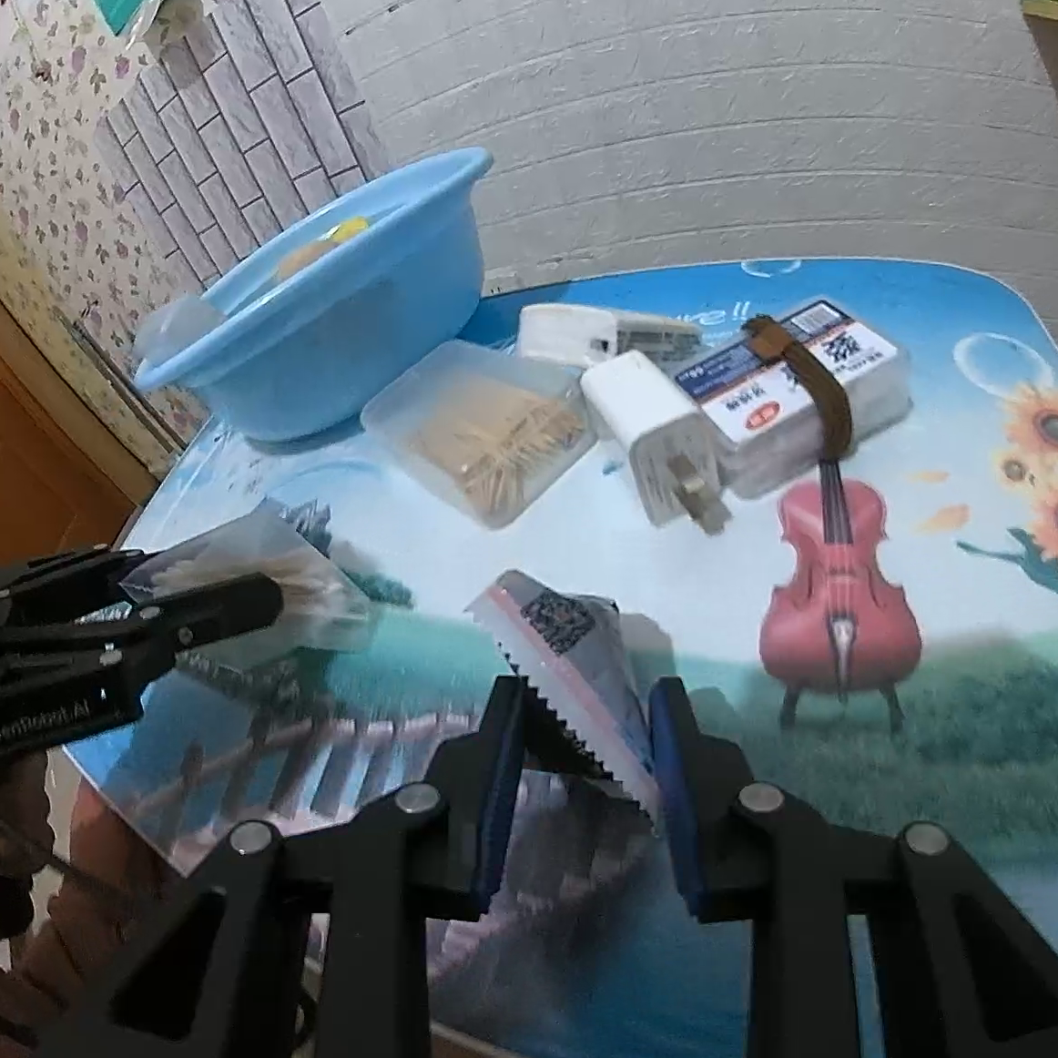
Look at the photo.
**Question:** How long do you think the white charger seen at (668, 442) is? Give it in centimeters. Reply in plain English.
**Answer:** Maybe 6.4cm.

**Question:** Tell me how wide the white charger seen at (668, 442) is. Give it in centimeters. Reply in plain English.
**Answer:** It measures about 2.6cm.

